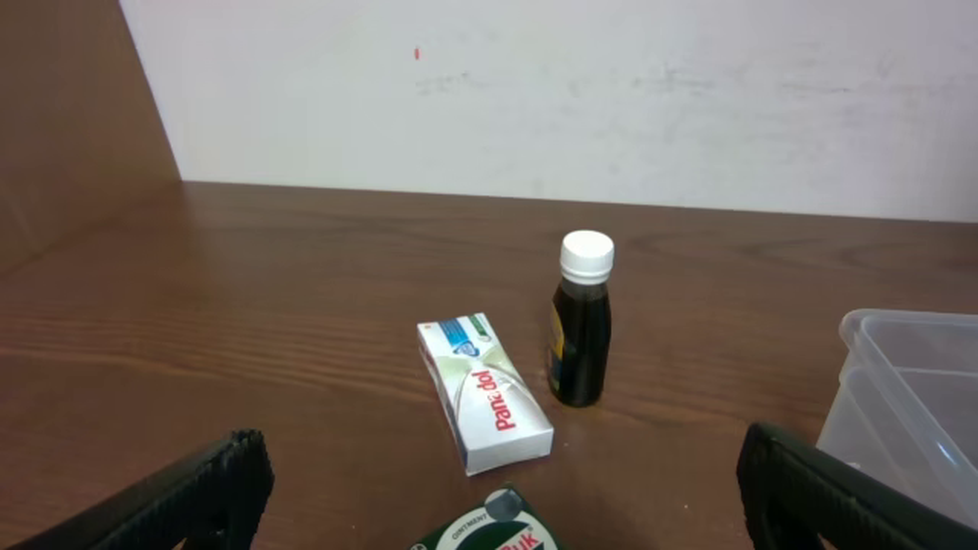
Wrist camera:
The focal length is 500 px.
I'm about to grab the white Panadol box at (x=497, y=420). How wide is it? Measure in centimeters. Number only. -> 4.9
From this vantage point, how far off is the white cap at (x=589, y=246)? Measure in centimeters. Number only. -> 27.6
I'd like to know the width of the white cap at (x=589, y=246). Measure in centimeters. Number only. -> 2.8
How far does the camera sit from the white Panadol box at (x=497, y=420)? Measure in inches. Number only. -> 10.9
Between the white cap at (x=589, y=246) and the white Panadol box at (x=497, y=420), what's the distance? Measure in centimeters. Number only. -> 10.9
